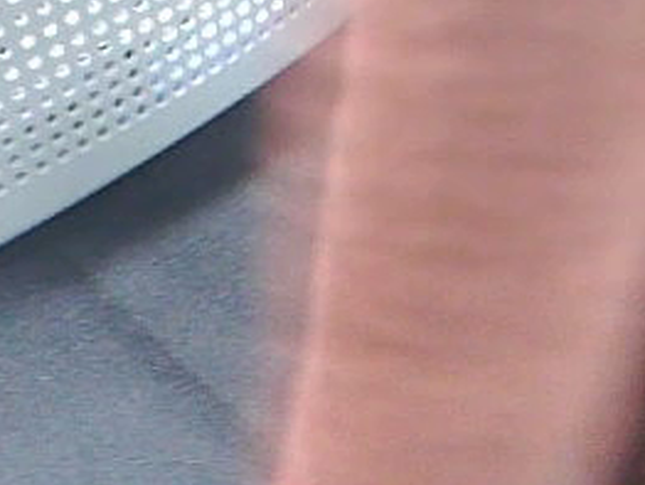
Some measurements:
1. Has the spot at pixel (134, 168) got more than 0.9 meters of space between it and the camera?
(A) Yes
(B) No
(B)
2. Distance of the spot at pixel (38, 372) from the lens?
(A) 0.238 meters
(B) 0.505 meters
(B)
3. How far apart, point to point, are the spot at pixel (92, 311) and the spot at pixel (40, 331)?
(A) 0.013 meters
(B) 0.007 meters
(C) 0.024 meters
(C)
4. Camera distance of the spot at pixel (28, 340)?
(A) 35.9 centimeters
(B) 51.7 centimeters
(B)
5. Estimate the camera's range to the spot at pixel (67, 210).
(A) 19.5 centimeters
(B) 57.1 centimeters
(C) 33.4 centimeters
(B)
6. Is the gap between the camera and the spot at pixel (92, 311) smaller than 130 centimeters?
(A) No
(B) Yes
(B)
